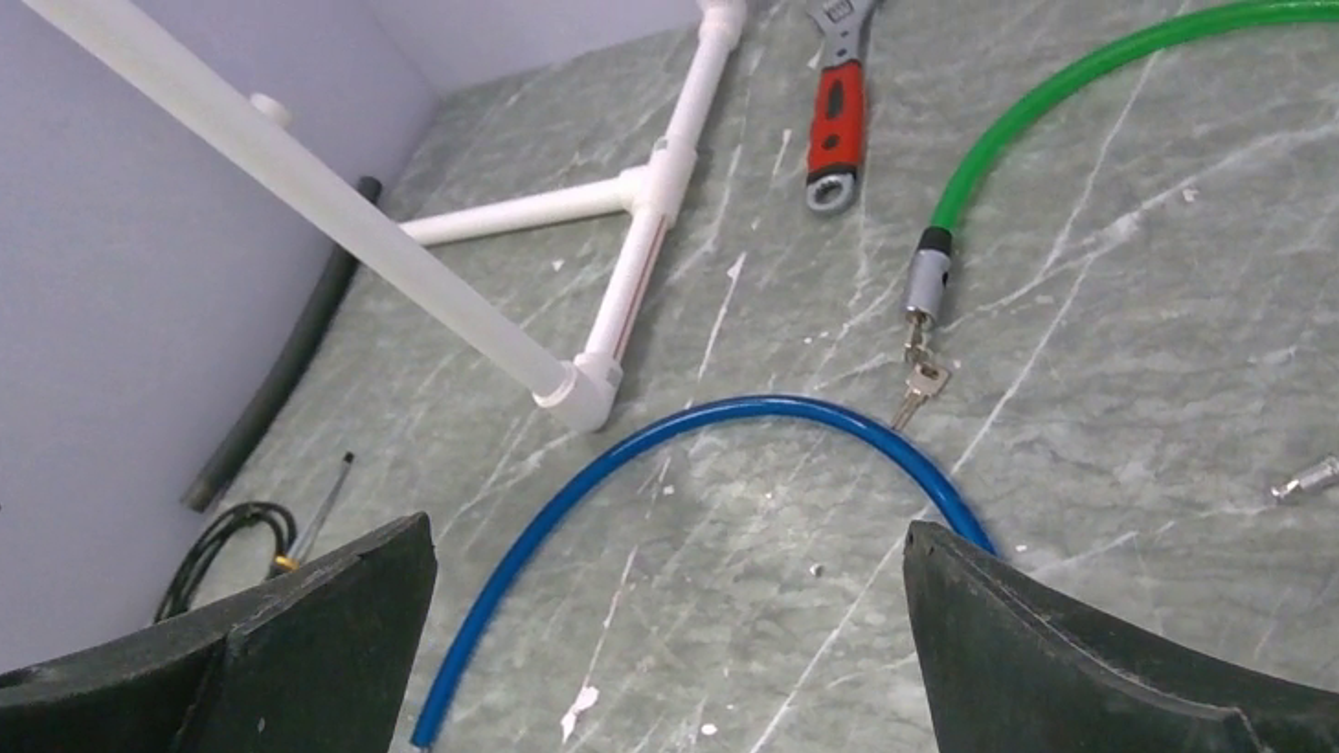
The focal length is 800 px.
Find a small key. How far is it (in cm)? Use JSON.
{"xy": [926, 377], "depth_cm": 42.2}
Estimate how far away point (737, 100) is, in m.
0.631
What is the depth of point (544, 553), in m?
0.504
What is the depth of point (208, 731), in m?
0.081
